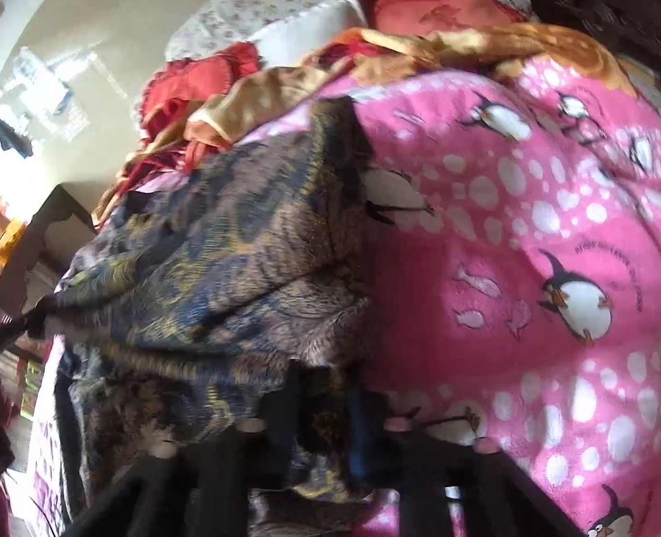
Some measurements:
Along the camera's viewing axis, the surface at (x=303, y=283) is 11.7 cm out.
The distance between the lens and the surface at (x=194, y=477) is 5.7 cm.
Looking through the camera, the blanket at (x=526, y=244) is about 14.1 cm away.
